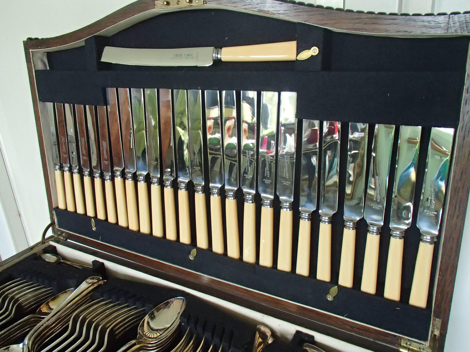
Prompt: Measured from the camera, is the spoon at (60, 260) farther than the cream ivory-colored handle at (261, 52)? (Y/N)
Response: Y.

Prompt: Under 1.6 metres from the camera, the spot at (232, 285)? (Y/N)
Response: Y.

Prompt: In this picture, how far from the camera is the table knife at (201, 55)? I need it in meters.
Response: 0.61 metres or so.

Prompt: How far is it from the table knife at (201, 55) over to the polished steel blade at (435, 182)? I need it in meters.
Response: My estimate is 0.36 metres.

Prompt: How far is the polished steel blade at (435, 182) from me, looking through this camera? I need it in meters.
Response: Somewhere near 0.53 metres.

